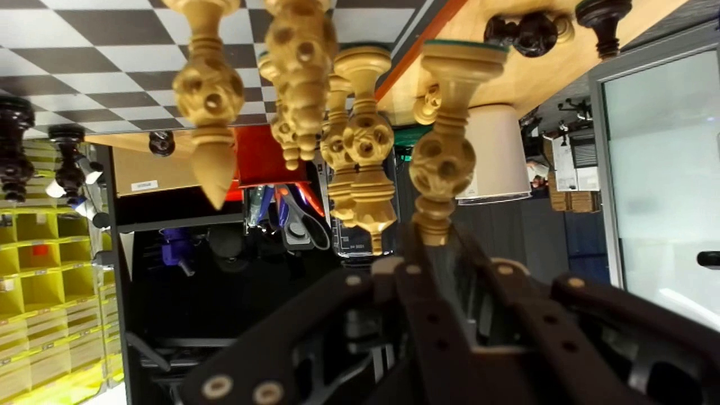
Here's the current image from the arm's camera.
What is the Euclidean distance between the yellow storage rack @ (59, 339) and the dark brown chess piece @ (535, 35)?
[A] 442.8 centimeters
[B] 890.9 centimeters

A

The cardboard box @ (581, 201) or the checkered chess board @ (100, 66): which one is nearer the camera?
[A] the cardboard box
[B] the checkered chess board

B

